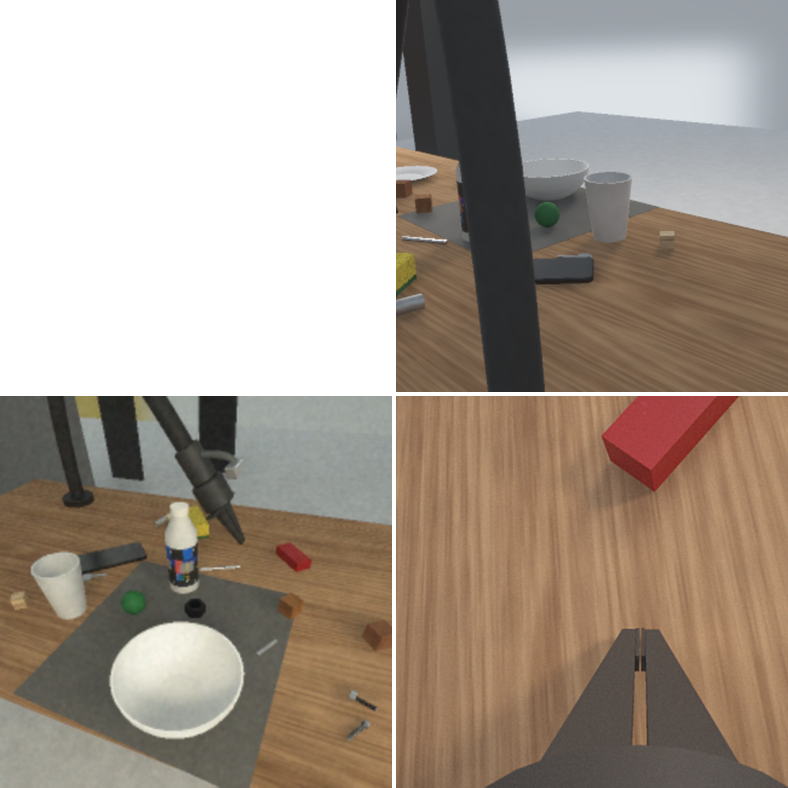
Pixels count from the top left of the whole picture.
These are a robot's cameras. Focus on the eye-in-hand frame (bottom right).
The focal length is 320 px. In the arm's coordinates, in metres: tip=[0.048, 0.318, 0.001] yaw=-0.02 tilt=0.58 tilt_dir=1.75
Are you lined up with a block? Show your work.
Block: at (661, 433)
Where the gripper would land: (641, 636)
Error right in the image ≈ 0.012 m
Error up in the image ≈ 0.101 m
Image right, in the arm's axes = (cos(yaw), sin(yaw)) = (cos(-0.02), sin(-0.02)) = (1.000, -0.020)
Image up, in the arm's axes = (-sin(yaw), cos(yaw)) = (0.020, 1.000)
Move = error right * image right + error up * image up = 0.012 * (1.000, -0.020) + 0.101 * (0.020, 1.000) = (0.014, 0.101) m
New position = tip + move = (0.048, 0.318) + (0.014, 0.101) = (0.062, 0.419) m
Length of the move = sqrt(0.014^2 + 0.101^2) = 0.102 m
Lined up (within 0.02 m)? 0.102 >= 0.02, so no
